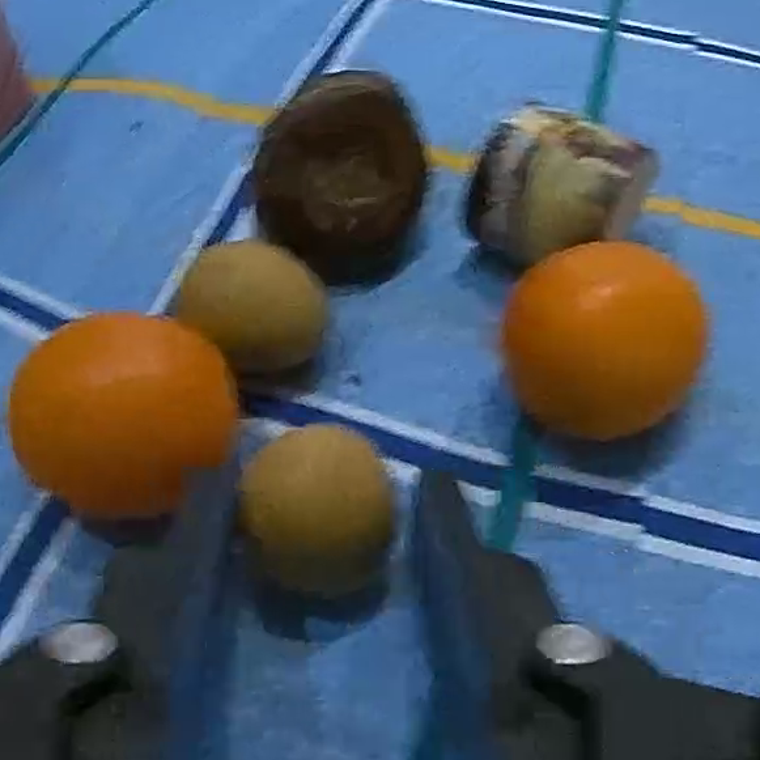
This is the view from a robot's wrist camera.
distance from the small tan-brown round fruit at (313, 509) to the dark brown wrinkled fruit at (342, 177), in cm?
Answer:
7.5
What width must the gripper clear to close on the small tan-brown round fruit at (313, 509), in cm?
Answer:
2.3
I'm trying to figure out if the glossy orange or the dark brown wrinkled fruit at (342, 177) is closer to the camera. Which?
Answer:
glossy orange
